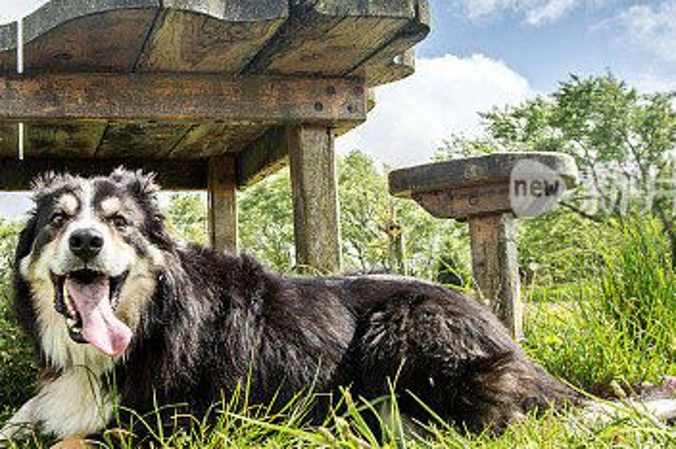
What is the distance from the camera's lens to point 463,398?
3021 mm

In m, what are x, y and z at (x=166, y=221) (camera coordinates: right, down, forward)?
(-0.72, -0.01, 3.05)

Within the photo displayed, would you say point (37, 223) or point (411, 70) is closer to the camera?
point (37, 223)

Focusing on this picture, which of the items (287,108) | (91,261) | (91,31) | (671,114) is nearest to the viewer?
(91,261)

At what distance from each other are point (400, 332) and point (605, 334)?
163cm

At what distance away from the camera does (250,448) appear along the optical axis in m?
2.35

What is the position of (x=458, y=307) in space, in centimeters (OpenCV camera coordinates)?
(46, 33, 324)

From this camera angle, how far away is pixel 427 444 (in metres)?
2.26

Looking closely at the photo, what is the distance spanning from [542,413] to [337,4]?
72.8 inches

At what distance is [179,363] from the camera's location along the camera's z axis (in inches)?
111

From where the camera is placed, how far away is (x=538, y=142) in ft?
121

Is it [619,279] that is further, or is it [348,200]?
[348,200]

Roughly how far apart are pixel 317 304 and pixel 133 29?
1.44 m

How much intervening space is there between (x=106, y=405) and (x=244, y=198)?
925 inches

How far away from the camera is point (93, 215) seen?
277cm

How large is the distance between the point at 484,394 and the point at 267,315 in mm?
851

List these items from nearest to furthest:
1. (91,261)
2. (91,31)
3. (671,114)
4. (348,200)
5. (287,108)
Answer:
(91,261)
(91,31)
(287,108)
(348,200)
(671,114)

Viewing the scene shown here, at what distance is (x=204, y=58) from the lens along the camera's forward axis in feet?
11.7

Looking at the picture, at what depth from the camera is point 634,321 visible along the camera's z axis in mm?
4374

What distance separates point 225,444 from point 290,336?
0.68m

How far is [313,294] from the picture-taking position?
324 cm

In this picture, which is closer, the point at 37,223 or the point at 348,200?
the point at 37,223

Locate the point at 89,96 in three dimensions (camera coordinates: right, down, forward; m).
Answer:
(-1.24, -0.64, 3.55)
